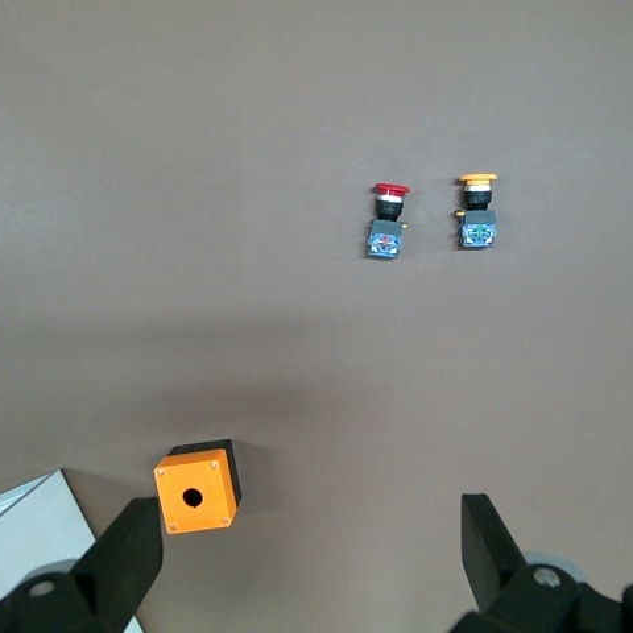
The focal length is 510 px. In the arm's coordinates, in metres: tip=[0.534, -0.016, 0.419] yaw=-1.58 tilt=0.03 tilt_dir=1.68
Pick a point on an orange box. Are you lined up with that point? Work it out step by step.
Orange box: at (197, 478)
Where the gripper would land: (343, 326)
Gap right in the image: about -0.158 m
Gap up in the image: about -0.154 m
Image right, in the arm's axes = (cos(yaw), sin(yaw)) = (cos(-1.58), sin(-1.58)) = (-0.009, -1.000)
Image up, in the arm's axes = (-sin(yaw), cos(yaw)) = (1.000, -0.009)
Move = gap right * image right + gap up * image up = -0.158 * (-0.009, -1.000) + (-0.154) * (1.000, -0.009) = (-0.153, 0.159) m
New position = tip + move = (0.534, -0.016) + (-0.153, 0.159) = (0.381, 0.143) m
Distance to move = sqrt((-0.153)^2 + 0.159^2) = 0.221 m
Lined up (within 0.02 m)? 0.221 >= 0.02, so no
